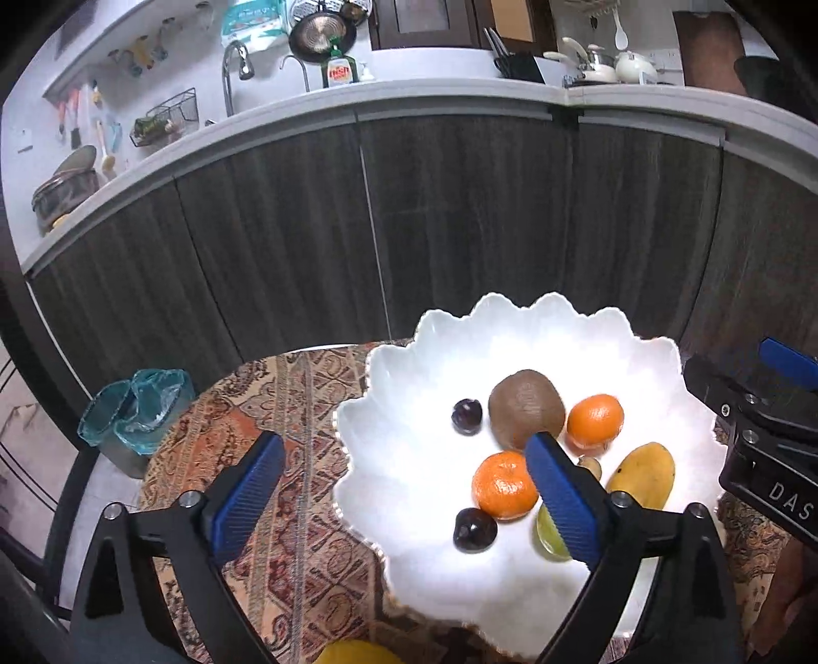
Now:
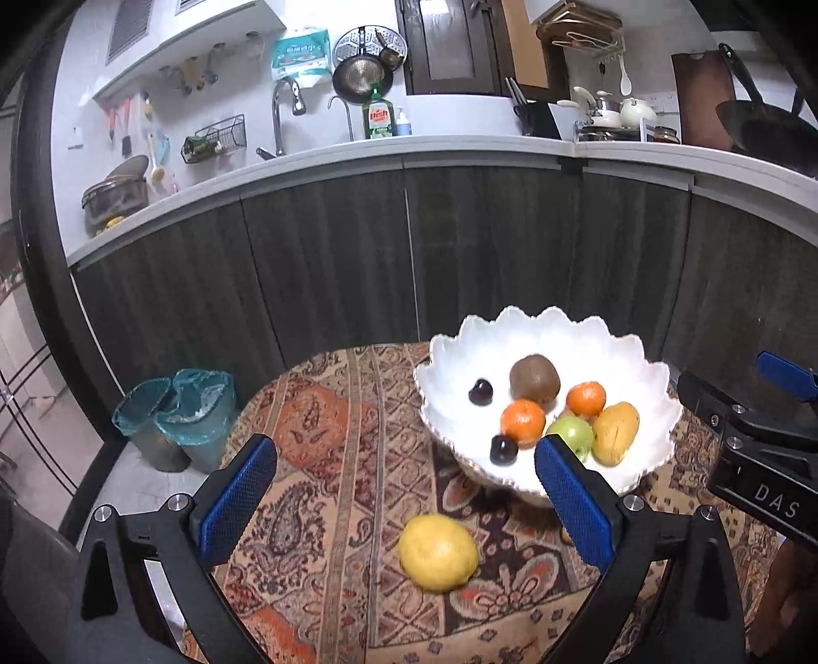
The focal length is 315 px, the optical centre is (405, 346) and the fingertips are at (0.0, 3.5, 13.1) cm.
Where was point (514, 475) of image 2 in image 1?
[487, 574]
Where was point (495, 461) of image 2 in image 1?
[461, 549]
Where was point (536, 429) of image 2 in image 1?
[523, 503]
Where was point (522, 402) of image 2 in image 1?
[507, 456]
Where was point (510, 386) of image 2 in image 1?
[490, 420]
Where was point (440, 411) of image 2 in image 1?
[376, 470]
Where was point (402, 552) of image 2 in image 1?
out of view
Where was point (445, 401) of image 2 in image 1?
[392, 446]
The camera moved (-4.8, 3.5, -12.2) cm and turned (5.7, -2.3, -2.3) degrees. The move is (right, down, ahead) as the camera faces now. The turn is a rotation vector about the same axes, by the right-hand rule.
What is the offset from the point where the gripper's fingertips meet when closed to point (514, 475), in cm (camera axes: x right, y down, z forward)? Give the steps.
Match in image 1: (487, 574)
Lens distortion: too large to triangulate
Depth: about 26.1 cm
Right of the camera: about 10.1 cm
Down from the camera: about 11.9 cm
From the fingertips = (right, down, depth) - fingertips = (10.1, 11.9, 26.1) - (0.0, 3.5, 13.1) = (10.1, 8.4, 13.0) cm
Between the fingers? no
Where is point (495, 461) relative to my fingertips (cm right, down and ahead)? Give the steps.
Match in image 1: (461, 549)
Lens distortion: too large to triangulate
Depth: about 26.9 cm
Right of the camera: about 8.3 cm
Down from the camera: about 10.6 cm
From the fingertips = (right, down, depth) - fingertips = (8.3, 10.6, 26.9) - (0.0, 3.5, 13.1) = (8.3, 7.1, 13.8) cm
Between the fingers? no
